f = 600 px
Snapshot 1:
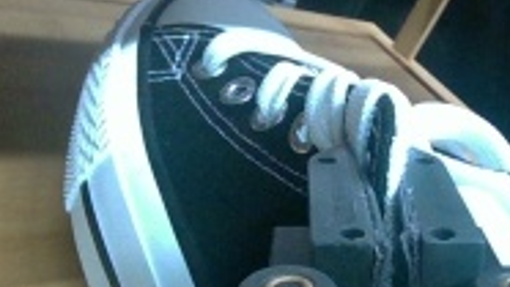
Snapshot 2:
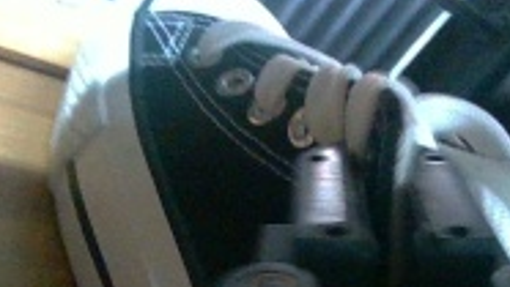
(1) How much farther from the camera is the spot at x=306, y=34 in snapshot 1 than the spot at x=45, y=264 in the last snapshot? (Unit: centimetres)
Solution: 31.7cm
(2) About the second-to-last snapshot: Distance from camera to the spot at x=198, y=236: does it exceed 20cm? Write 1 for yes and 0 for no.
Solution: 0
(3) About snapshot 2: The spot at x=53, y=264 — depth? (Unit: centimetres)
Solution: 11.5cm
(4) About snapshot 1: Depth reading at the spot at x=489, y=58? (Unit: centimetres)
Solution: 141.0cm
